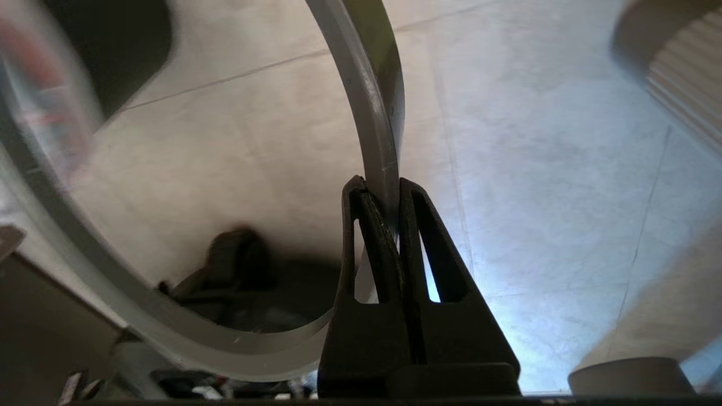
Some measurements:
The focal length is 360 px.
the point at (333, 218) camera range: 679 millimetres
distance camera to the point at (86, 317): 934 millimetres
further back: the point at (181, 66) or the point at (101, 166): the point at (101, 166)
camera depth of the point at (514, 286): 764 millimetres
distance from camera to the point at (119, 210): 708 millimetres
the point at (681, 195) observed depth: 589 millimetres
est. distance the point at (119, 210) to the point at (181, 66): 363 millimetres
